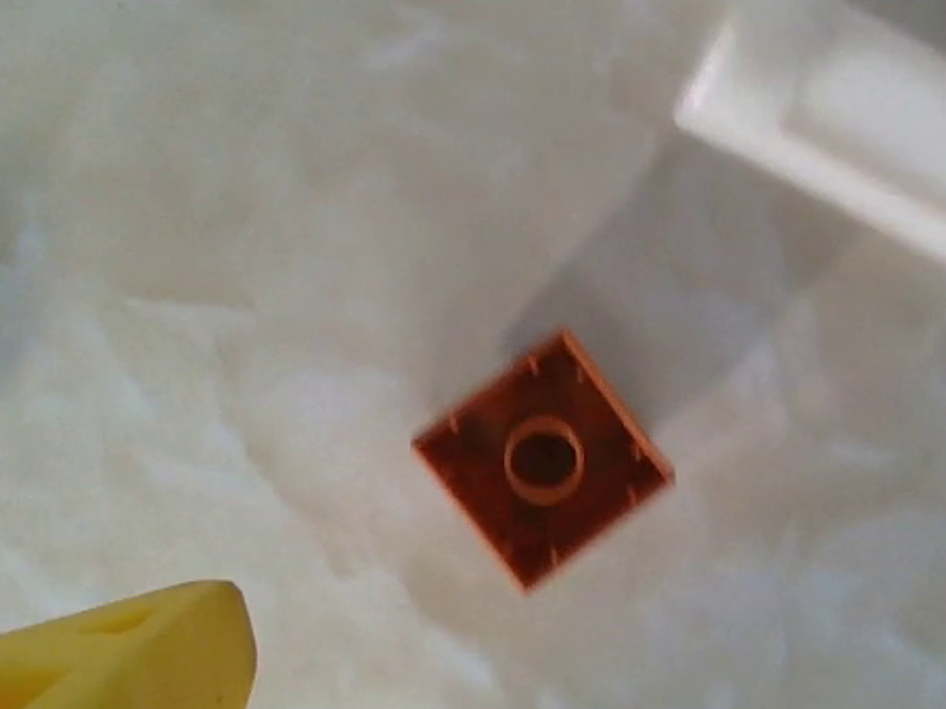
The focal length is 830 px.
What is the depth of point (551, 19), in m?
0.158
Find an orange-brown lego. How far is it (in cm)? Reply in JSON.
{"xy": [543, 456], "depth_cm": 13.8}
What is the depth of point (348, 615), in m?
0.154
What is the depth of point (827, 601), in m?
0.163
